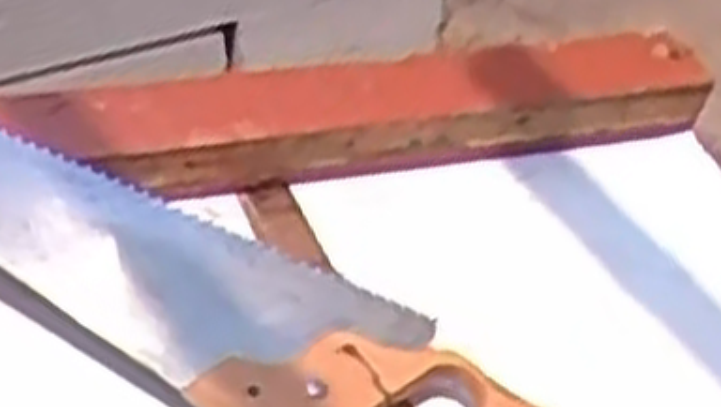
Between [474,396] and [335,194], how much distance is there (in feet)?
0.538

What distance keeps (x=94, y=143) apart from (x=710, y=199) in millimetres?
395

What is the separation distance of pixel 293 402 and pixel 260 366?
2.6 cm

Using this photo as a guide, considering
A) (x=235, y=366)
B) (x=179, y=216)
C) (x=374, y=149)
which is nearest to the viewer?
(x=235, y=366)

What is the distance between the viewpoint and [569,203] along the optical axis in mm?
907

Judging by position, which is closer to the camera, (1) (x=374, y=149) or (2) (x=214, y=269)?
(2) (x=214, y=269)

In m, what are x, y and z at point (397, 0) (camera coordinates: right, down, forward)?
(0.030, -0.173, 1.239)

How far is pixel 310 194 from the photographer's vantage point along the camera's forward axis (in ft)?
2.760

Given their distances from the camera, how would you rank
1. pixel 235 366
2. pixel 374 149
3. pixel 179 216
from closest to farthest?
pixel 235 366 < pixel 179 216 < pixel 374 149

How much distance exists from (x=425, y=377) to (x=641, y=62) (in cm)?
31.0

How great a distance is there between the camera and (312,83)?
0.881 metres

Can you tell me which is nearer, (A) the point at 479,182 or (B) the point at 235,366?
(B) the point at 235,366

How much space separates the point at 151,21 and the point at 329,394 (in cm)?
51.9

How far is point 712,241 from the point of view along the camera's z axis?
0.900 m

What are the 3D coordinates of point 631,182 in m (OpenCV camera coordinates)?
(0.171, -0.013, 0.927)

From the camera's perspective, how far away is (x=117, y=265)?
0.727 m

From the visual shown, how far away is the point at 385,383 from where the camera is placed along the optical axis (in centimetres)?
71.1

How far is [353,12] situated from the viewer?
1211mm

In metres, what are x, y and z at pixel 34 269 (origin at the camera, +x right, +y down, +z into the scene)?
(-0.166, 0.033, 0.720)

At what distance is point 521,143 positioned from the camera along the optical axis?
35.73 inches

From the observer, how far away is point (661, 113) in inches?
36.68

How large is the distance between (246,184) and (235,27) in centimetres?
36.9

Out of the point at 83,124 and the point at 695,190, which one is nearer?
the point at 83,124
